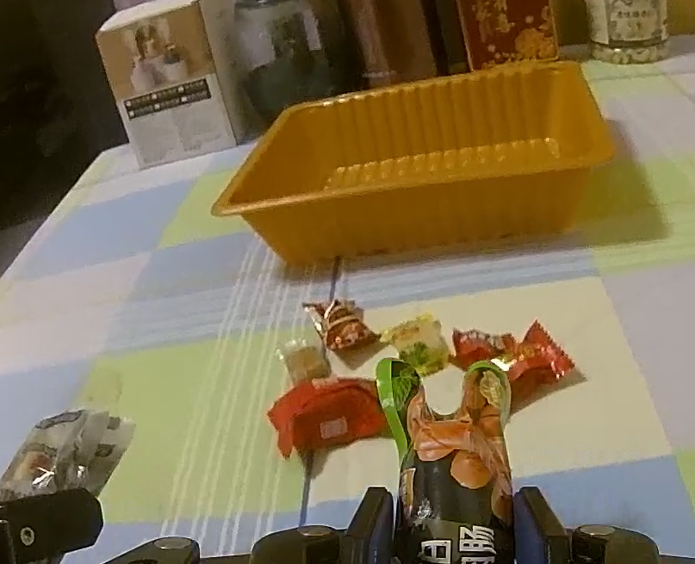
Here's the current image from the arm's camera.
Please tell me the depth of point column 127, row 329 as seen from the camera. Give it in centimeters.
46.9 centimeters.
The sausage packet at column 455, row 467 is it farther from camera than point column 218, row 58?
No.
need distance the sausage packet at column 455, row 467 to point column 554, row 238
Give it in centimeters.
31.6 centimeters.
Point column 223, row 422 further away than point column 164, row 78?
No.
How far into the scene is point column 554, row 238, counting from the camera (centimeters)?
41.7 centimeters.
